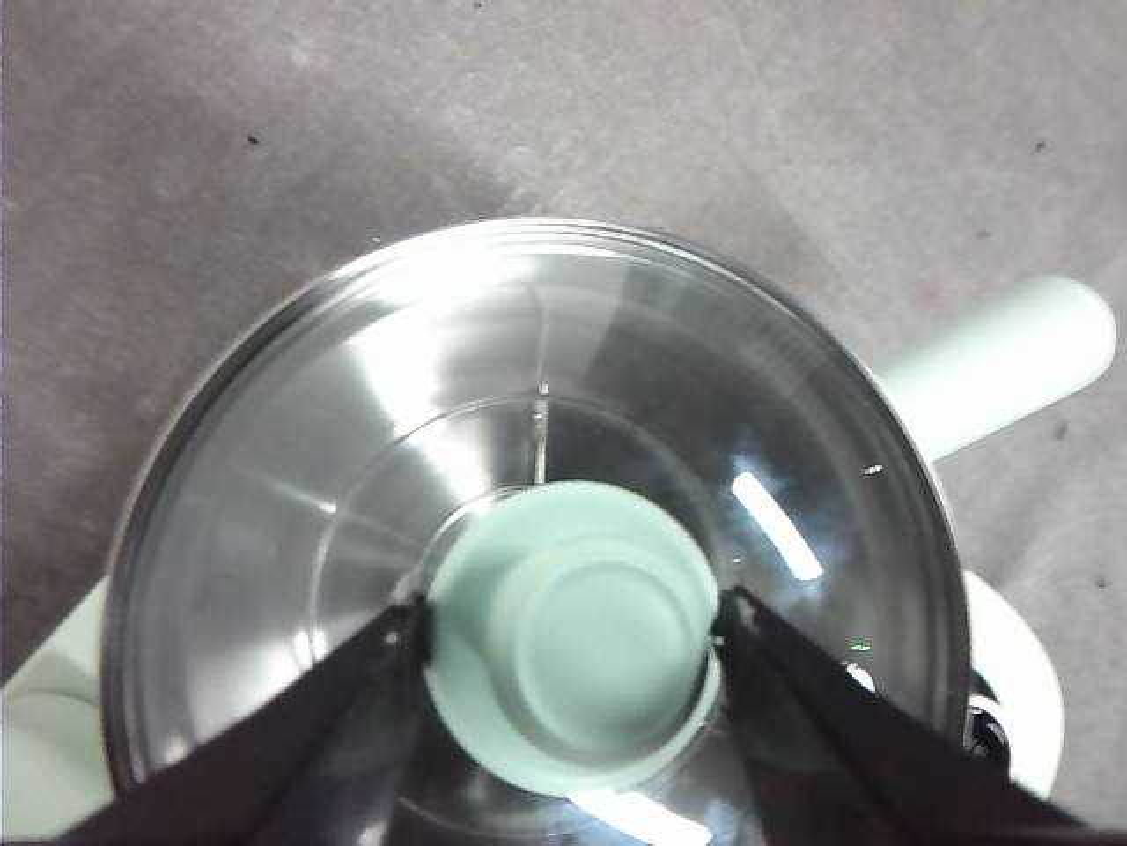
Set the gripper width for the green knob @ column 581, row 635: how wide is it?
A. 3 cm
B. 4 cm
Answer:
B.
